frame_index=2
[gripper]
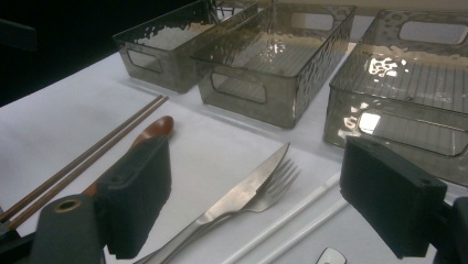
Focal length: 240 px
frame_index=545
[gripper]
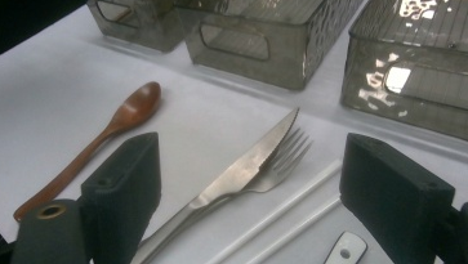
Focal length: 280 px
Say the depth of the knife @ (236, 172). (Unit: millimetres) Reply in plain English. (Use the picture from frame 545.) Around 226 mm.
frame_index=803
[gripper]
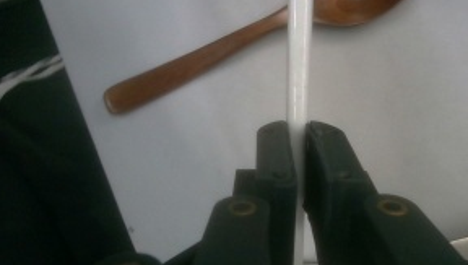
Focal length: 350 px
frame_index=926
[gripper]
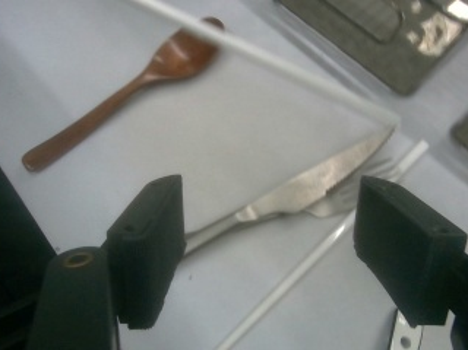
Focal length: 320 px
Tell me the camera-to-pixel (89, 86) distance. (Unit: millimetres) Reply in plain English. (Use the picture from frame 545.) Roughly 354 mm from the viewpoint.
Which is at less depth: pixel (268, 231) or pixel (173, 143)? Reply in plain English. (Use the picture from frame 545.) Should be pixel (268, 231).
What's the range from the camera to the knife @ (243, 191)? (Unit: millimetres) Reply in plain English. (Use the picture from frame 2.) Depth: 231 mm.
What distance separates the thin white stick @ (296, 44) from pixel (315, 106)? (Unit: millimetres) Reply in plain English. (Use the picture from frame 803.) Straight line: 106 mm.
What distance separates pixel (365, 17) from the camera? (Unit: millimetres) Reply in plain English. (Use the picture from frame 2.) Estimated at 435 mm.
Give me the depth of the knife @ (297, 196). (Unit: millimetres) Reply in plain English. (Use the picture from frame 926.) It's about 207 mm away.
